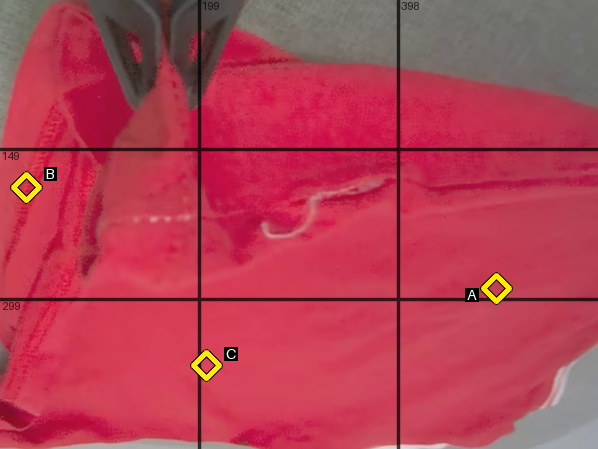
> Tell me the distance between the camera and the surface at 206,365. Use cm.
27.9 centimetres.
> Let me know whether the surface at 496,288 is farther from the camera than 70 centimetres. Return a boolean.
False
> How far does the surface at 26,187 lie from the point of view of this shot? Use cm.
16.7 centimetres.
